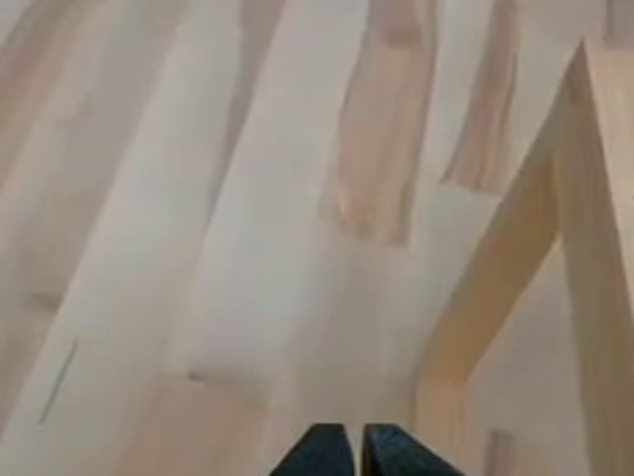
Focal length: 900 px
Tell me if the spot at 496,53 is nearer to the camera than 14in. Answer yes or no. no
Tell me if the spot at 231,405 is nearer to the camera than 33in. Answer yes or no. yes
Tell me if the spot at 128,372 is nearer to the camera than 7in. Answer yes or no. no
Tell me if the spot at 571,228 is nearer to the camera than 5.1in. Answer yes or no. no
